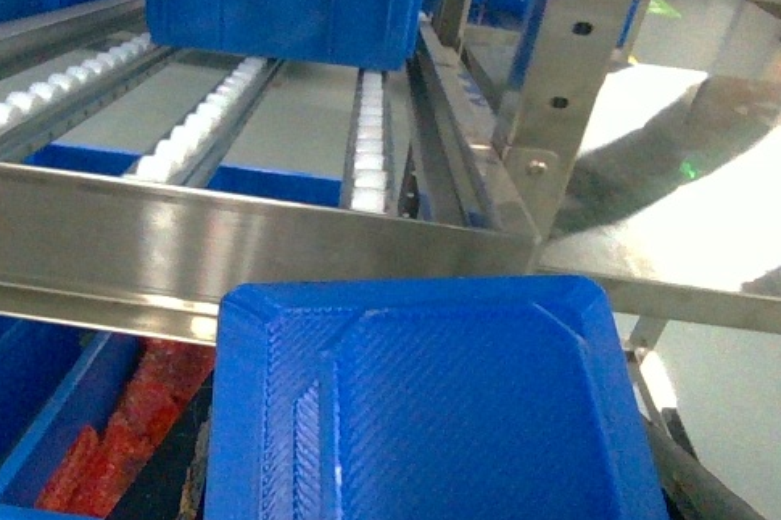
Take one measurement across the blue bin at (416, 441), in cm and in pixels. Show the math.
True size: about 4.5 cm
Edge pixels: (211, 441), (646, 441)
Size in the image = 646 - 211 = 435 px
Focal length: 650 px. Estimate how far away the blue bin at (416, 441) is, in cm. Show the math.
Distance from the camera = focal length * true size / size in the image = 650 * 4.5 / 435 = 6.7 cm
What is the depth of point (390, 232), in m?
0.343
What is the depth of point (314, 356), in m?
0.065
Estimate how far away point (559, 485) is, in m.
0.062
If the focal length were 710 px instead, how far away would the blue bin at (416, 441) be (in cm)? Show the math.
Distance from the camera = focal length * true size / size in the image = 710 * 4.5 / 435 = 7.3 cm
